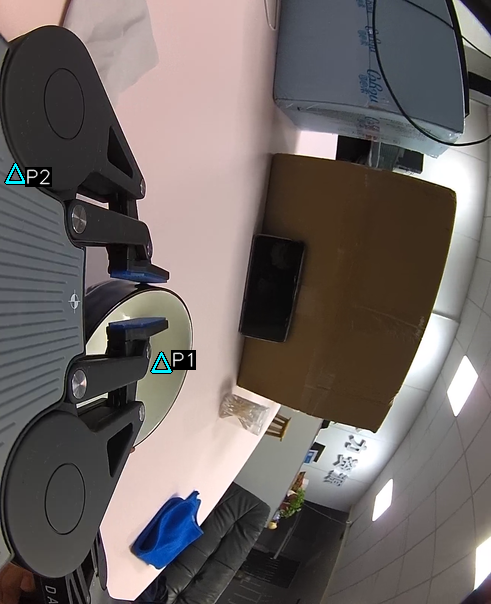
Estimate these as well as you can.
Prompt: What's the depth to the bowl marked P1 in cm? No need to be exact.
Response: Depth: 20 cm.

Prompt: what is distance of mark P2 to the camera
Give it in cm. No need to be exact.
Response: It's roughly 4 cm from the lens.

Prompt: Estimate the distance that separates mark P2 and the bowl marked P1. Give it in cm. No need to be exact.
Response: roughly 18 cm

